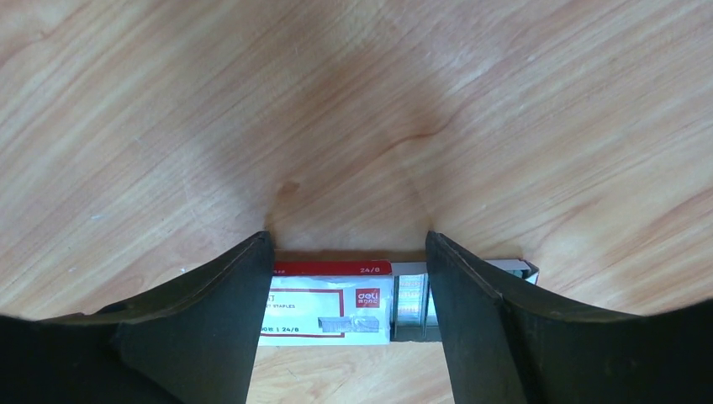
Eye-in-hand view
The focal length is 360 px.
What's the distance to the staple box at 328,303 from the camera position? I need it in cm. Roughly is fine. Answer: 15cm from the camera.
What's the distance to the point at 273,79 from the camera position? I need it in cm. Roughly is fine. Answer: 12cm from the camera.
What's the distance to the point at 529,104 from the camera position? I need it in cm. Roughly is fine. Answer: 13cm from the camera.
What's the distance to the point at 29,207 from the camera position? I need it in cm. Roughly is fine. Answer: 15cm from the camera.
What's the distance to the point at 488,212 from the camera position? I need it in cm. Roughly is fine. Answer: 14cm from the camera.
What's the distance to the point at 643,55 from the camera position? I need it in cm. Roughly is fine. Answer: 12cm from the camera.
